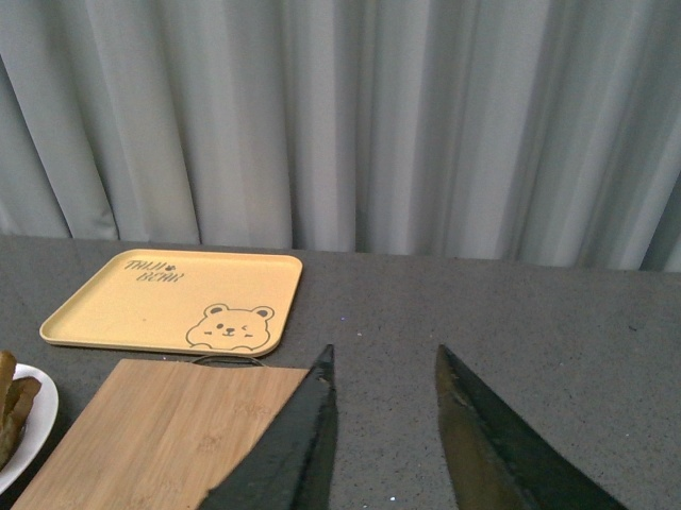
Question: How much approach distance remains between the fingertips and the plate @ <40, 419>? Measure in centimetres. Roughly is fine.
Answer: Roughly 19 cm

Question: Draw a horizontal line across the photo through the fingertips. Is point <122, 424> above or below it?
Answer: Below

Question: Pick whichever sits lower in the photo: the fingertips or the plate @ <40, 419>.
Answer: The plate @ <40, 419>

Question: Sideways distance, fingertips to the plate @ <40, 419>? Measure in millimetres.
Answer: 291 mm to the left

